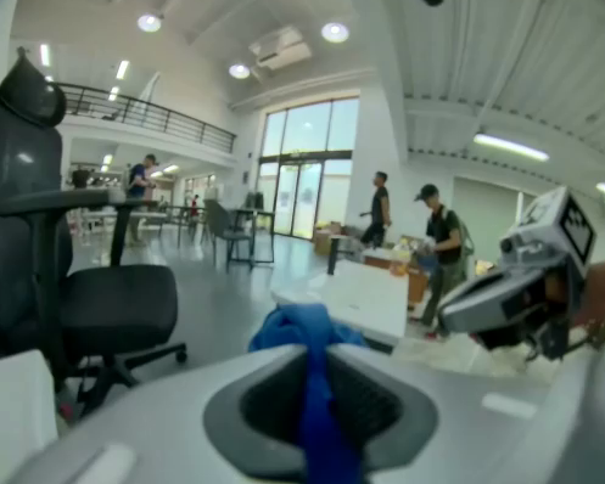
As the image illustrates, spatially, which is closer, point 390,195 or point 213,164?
point 390,195

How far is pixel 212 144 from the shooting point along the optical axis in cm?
528.2

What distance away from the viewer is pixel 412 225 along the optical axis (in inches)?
138.38

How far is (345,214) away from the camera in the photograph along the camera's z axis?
422.9 cm

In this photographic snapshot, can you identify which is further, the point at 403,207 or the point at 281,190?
the point at 281,190

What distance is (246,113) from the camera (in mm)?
5680

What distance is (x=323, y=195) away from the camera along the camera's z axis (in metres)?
4.83

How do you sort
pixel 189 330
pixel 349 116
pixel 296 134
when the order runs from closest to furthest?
1. pixel 189 330
2. pixel 349 116
3. pixel 296 134

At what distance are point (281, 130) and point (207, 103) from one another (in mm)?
2501

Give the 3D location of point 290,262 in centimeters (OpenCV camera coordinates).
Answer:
(-18.8, 30.6, 278.4)

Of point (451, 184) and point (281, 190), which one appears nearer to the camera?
point (451, 184)

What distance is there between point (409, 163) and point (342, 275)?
392.7 centimetres

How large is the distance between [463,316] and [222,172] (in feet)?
23.02

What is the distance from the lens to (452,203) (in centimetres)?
317.3

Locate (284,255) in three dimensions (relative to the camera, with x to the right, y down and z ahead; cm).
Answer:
(-31.0, 23.5, 308.5)

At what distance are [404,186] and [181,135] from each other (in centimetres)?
600.3

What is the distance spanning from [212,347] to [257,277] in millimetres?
1113

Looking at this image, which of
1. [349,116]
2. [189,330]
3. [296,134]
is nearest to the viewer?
[189,330]

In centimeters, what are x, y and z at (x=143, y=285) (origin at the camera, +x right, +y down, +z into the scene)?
(-50.0, 12.3, 46.7)

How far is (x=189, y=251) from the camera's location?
8.333ft

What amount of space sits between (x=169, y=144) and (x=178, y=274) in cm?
460.5

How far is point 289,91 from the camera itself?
469.8cm

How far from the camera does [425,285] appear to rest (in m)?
1.48
